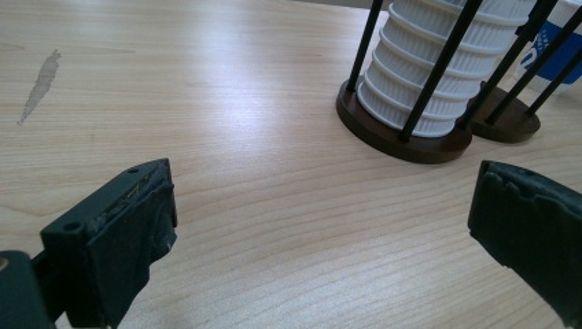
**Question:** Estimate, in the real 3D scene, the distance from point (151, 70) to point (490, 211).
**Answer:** Approx. 23.4 centimetres

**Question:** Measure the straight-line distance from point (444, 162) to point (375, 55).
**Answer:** Approx. 9.0 centimetres

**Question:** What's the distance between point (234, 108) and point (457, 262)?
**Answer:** Approx. 16.6 centimetres

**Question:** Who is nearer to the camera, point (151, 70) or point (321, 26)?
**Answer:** Point (151, 70)

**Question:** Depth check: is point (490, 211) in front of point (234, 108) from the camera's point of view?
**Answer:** Yes

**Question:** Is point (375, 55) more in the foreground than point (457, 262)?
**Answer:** No

